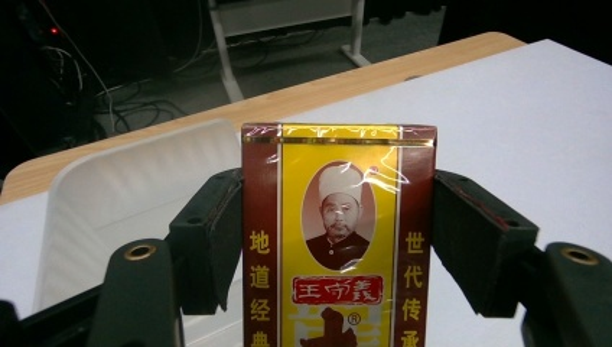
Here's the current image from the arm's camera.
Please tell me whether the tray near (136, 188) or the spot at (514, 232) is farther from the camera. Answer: The tray near (136, 188)
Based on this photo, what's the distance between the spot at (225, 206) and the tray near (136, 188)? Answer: ~20.6 cm
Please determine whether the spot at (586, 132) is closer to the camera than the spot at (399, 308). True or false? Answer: False
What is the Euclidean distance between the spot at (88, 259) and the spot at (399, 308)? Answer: ~20.2 cm
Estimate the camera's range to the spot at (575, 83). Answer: ~42.7 cm
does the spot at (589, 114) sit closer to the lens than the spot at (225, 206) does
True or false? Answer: False
